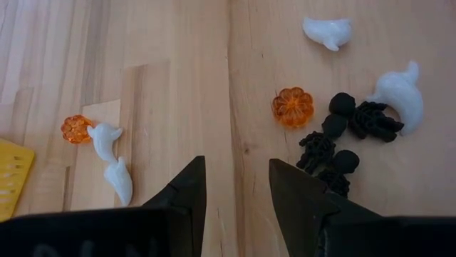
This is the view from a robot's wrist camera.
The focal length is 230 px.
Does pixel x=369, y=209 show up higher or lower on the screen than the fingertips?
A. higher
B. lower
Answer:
B.
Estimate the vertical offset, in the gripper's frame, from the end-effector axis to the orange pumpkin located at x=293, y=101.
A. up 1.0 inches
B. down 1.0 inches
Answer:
A.
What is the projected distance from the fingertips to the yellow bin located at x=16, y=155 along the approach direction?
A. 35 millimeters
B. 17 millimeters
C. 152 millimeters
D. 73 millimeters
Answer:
D.
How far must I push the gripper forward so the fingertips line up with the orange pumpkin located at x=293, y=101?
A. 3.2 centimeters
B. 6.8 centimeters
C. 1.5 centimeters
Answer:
A.
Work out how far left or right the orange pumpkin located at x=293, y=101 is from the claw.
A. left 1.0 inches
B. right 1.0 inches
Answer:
B.
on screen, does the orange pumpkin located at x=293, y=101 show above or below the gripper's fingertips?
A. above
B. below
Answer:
A.
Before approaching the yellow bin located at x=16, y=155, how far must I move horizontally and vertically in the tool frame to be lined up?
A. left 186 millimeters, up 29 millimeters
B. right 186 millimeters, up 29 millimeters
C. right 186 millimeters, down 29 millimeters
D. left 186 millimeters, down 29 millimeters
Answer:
D.
